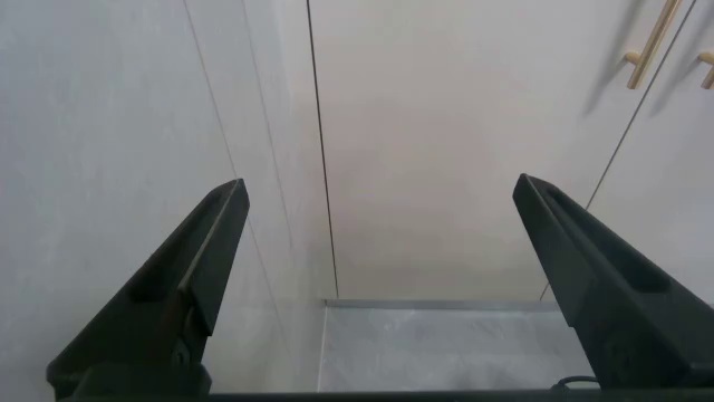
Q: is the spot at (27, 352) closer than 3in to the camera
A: No.
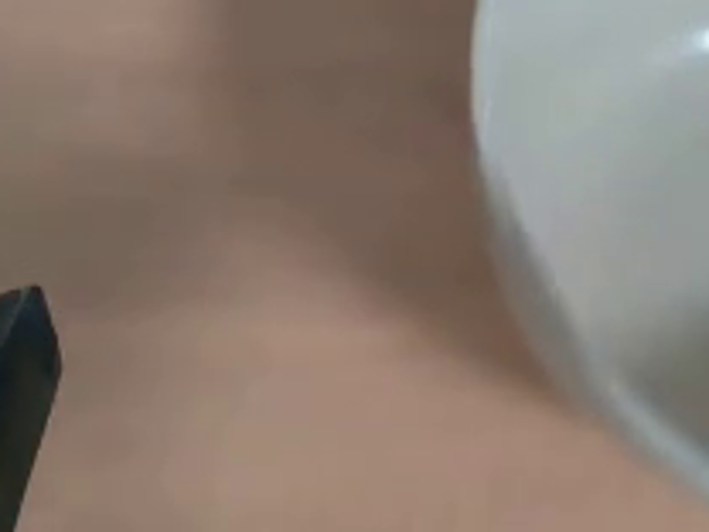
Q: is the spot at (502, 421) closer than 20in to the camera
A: Yes.
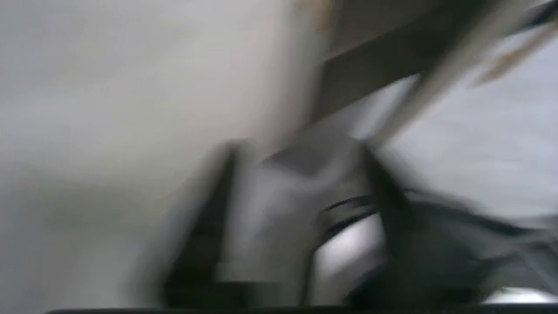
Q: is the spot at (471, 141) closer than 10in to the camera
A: No.
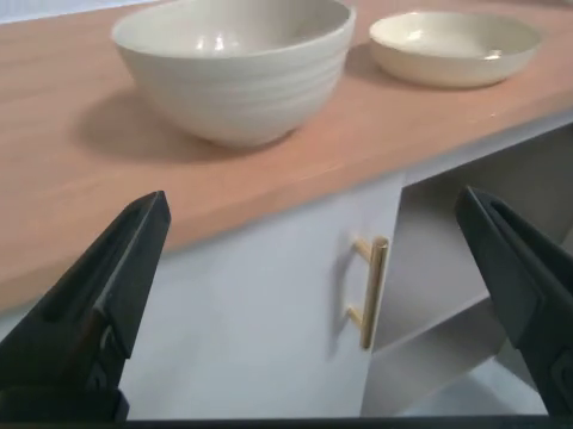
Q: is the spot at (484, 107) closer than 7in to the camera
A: No.
